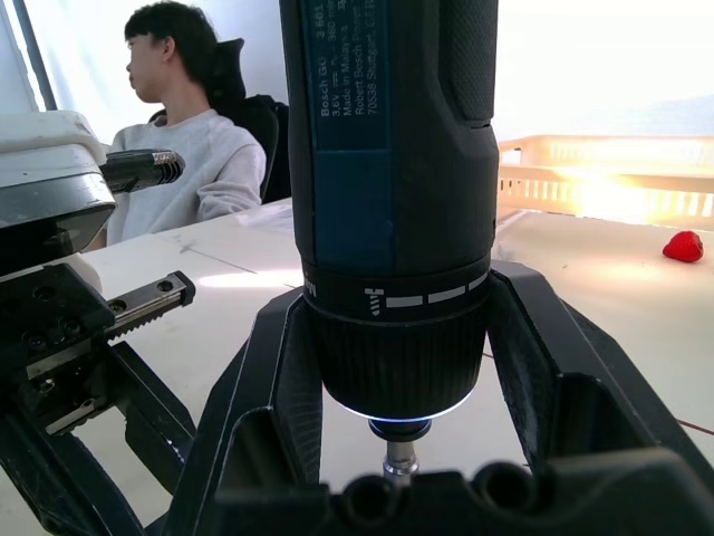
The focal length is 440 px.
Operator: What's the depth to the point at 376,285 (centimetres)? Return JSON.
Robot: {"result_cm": 7.2}
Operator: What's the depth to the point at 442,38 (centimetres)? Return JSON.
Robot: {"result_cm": 6.3}
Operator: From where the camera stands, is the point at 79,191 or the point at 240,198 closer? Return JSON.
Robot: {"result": "point at 79,191"}
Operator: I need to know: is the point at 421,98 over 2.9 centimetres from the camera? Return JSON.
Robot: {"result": true}
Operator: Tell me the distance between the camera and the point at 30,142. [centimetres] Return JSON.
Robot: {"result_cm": 9.5}
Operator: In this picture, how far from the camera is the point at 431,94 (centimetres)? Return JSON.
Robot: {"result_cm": 6.4}
